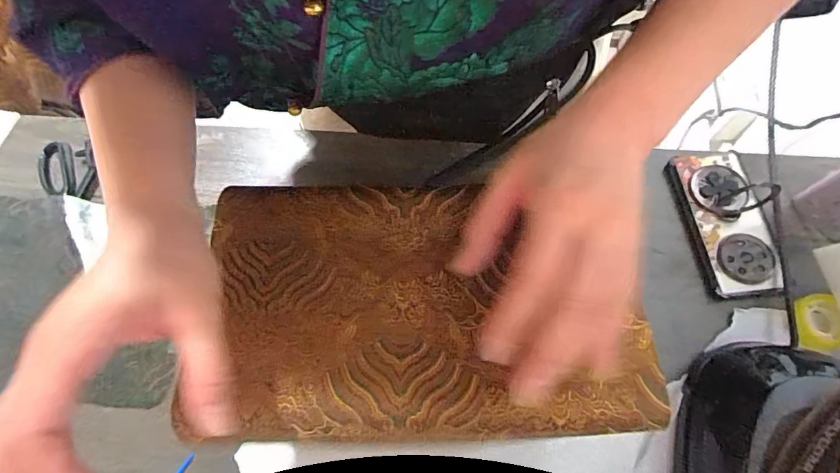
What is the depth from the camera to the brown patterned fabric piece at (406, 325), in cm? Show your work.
Edge pixels: (227, 338), (650, 329)
Actual size across the view ≈ 27.6 cm
Size in pixels = √((650 − 227)² + (338 − 329)²) = 423 px
Focal length ≈ 440 px
Distance from the camera = focal length × actual size ÷ size in pixels = 440 × 27.6 ÷ 423 = 28.7 cm
